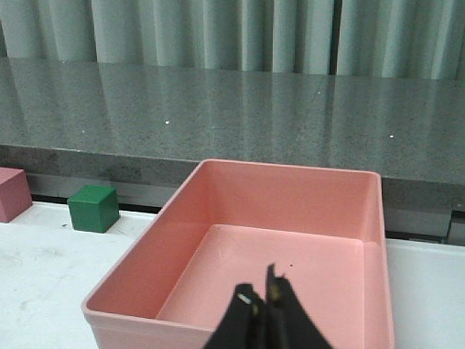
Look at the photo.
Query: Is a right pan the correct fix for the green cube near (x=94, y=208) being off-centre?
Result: no
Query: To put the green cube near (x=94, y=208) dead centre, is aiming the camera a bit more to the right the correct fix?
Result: no
